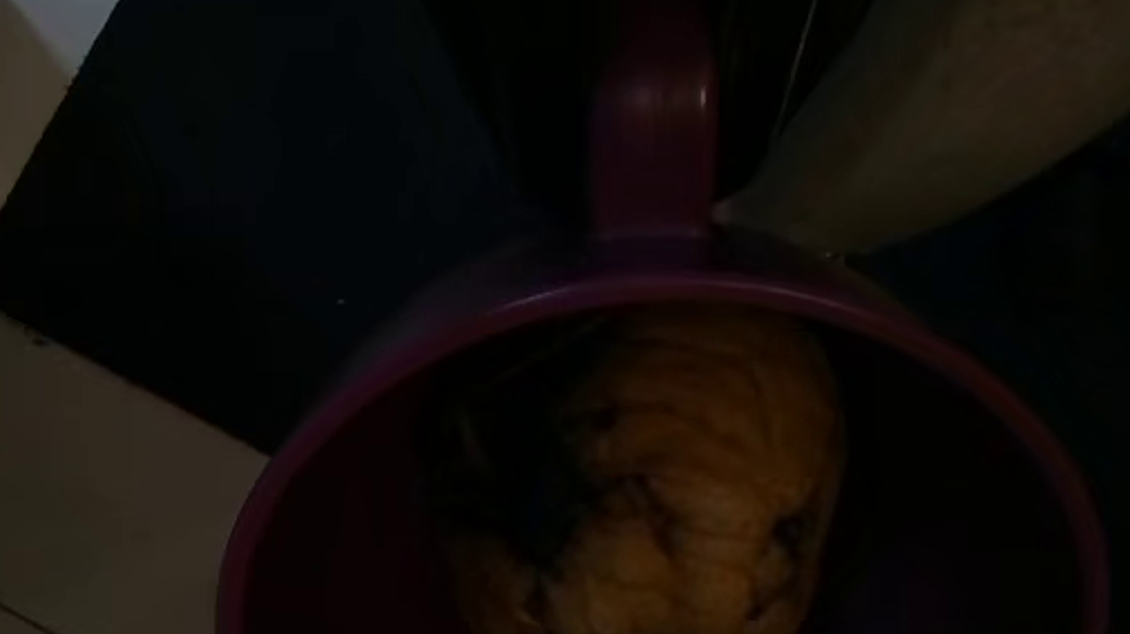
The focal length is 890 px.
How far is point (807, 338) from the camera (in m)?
0.12
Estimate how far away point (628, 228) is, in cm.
8.5
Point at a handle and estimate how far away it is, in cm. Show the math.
Location: (653, 119)
Edges: (595, 106), (713, 106)
Size in pixels = 713 - 595 = 118 px
Real size ≈ 1.1 cm
Depth = focal length × real size / size in pixels = 890 × 1.1 / 118 = 8.3 cm
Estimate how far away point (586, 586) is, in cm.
12.6
